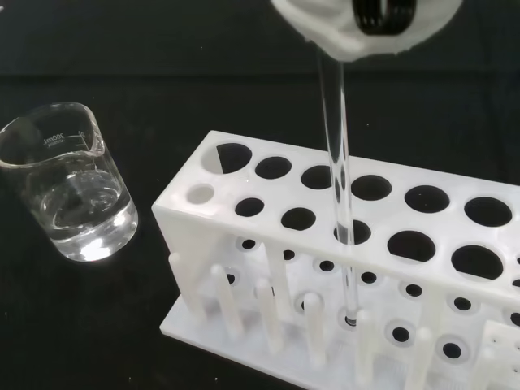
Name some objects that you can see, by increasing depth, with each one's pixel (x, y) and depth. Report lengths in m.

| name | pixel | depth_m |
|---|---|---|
| white test tube rack | [427, 294] | 0.231 |
| glass beaker | [56, 157] | 0.303 |

